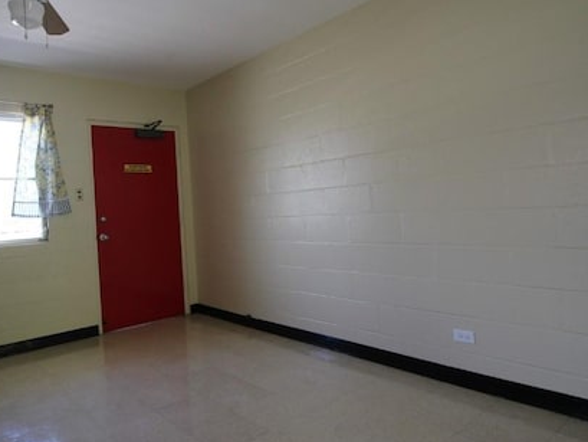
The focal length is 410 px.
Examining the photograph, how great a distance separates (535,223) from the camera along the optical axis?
2505 millimetres

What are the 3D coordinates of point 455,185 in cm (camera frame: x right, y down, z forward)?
(100, -23, 278)

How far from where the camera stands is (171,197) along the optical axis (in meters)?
4.75

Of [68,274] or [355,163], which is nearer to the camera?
[355,163]

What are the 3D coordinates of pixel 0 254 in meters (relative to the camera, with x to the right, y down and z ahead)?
(-2.73, 0.31, 3.42)

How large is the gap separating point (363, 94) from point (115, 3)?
6.26ft

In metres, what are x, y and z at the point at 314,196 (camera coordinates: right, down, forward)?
(0.15, -0.21, 3.57)

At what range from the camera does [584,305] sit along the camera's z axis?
2.40 metres

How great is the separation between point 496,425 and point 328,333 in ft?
4.73

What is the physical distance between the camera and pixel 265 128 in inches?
155

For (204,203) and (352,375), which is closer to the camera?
(352,375)

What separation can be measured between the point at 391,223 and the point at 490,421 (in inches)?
51.7

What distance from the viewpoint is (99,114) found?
4.10 meters

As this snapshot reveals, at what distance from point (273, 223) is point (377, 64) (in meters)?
1.66

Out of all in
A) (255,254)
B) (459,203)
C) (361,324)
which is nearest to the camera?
(459,203)

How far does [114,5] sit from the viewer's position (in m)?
2.67

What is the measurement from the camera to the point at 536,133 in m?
2.47

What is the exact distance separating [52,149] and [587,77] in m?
4.09

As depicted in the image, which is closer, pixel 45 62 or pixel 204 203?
pixel 45 62

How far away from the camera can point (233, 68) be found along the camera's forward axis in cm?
420

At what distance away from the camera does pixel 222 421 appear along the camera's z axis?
238 cm

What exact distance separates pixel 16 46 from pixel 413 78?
3182 millimetres

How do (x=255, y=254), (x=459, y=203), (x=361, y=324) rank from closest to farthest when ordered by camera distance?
(x=459, y=203) < (x=361, y=324) < (x=255, y=254)
